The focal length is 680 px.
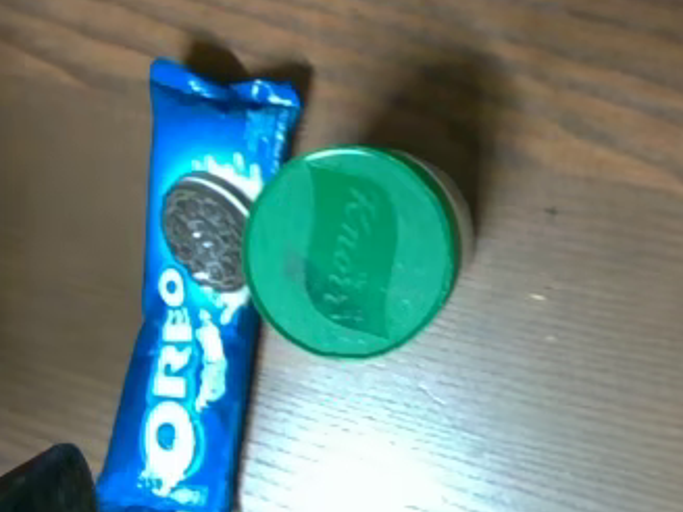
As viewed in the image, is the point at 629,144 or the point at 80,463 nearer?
the point at 80,463

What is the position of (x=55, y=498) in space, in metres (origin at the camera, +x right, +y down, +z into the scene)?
(-0.036, 0.030, 0.089)

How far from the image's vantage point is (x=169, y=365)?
28.9 centimetres

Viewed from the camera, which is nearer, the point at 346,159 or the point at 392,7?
the point at 346,159

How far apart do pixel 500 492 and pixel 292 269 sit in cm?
14.9

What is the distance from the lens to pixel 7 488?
84mm

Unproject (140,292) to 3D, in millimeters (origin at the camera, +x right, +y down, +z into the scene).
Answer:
(-89, 16, 316)

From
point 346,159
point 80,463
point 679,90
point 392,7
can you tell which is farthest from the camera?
point 392,7

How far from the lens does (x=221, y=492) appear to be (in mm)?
297

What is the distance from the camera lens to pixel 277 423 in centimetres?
30.7

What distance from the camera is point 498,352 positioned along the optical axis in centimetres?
27.9

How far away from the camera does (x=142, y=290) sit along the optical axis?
316 millimetres

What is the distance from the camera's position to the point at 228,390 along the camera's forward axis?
28.6 centimetres

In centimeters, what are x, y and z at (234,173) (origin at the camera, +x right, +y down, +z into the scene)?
(-4.1, -3.2, 27.0)

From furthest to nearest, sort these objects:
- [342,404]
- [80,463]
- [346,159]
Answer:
[342,404]
[346,159]
[80,463]

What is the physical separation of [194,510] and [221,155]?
0.151 metres

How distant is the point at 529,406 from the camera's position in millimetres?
278

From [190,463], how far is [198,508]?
0.075 ft

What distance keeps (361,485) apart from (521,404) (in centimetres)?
8.0

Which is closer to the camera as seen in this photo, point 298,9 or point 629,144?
point 629,144

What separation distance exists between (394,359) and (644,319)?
10.5 centimetres

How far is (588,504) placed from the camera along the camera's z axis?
10.85 inches

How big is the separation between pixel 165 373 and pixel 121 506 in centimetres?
6.3
